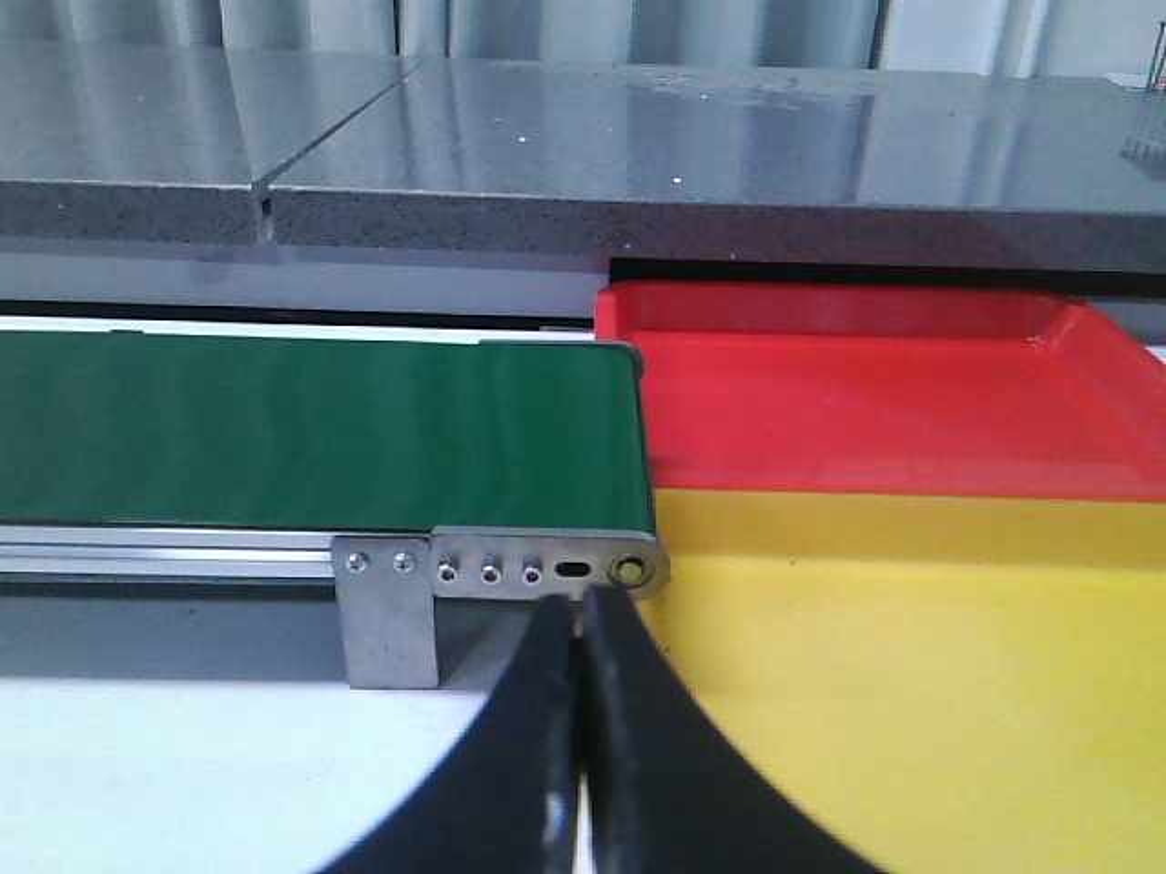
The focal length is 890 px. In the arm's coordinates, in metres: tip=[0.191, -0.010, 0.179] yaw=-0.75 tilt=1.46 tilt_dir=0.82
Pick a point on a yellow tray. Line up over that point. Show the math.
Yellow tray: at (937, 669)
Spot straight below the gripper: below the picture
Offset right in the picture ≈ 0.131 m
Offset up in the picture ≈ 0.173 m
Picture right, in the arm's axes = (cos(yaw), sin(yaw)) = (cos(-0.75), sin(-0.75)) = (0.732, -0.682)
Picture up, in the arm's axes = (-sin(yaw), cos(yaw)) = (0.682, 0.732)
Move = offset right × picture right + offset up × picture up = 0.131 × (0.732, -0.682) + 0.173 × (0.682, 0.732) = (0.214, 0.037) m
Goal = tip + move = (0.191, -0.010) + (0.214, 0.037) = (0.405, 0.027) m
Length of the move = √(0.214² + 0.037²) = 0.217 m
Lined up to begin with (within 0.02 m)? 0.217 ≥ 0.02, so no
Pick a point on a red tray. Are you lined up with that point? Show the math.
Red tray: at (778, 386)
Spot straight below the gripper: below the picture
Offset right in the picture ≈ 0.116 m
Offset up in the picture ≈ 0.405 m
Picture right, in the arm's axes = (cos(yaw), sin(yaw)) = (cos(-0.75), sin(-0.75)) = (0.732, -0.682)
Picture up, in the arm's axes = (-sin(yaw), cos(yaw)) = (0.682, 0.732)
Move = offset right × picture right + offset up × picture up = 0.116 × (0.732, -0.682) + 0.405 × (0.682, 0.732) = (0.361, 0.217) m
Goal = tip + move = (0.191, -0.010) + (0.361, 0.217) = (0.552, 0.207) m
Length of the move = √(0.361² + 0.217²) = 0.421 m
Lined up (within 0.02 m)? 0.421 ≥ 0.02, so no
